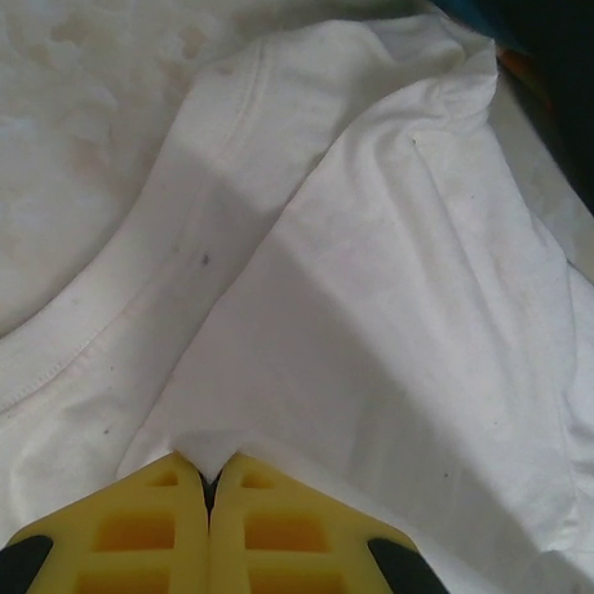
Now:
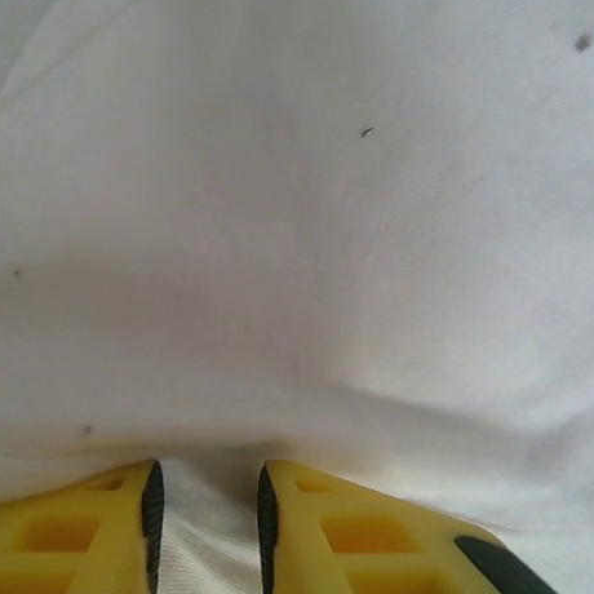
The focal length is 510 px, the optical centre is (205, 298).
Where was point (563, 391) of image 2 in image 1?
[473, 427]
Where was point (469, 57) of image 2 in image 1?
[386, 263]
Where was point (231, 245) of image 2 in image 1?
[286, 351]
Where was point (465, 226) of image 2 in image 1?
[397, 338]
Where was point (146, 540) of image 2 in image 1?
on the gripper
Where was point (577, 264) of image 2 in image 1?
[465, 355]
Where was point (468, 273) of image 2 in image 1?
[403, 361]
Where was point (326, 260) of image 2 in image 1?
[329, 357]
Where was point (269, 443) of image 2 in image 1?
[309, 448]
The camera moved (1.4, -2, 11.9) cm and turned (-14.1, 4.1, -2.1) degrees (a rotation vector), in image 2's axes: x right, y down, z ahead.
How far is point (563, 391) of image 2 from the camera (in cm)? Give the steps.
In image 1: (473, 427)
Lens distortion: small
With the camera's turn undone = (473, 427) rotated by (14.1, -4.1, 2.1) degrees = (418, 305)
Shift in x = 418 - 563 = -145 px
Pixels from centre = 418 - 205 = 213 px
Depth = (focal length · move right - pixels from centre · move ahead) / shift = (510 · 1.4 - 213 · 11.9) / (-145) = (714 - 2534.7) / (-145) = -1820.7 / (-145) = 12.6 cm
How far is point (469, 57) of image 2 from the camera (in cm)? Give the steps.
In image 1: (386, 263)
Lens distortion: small
With the camera's turn undone = (386, 263) rotated by (14.1, -4.1, 2.1) degrees = (357, 141)
Shift in x = 357 - 469 = -112 px
Pixels from centre = 357 - 205 = 152 px
Depth = (focal length · move right - pixels from centre · move ahead) / shift = (510 · 1.4 - 152 · 11.9) / (-112) = (714 - 1808.8) / (-112) = -1094.8 / (-112) = 9.8 cm
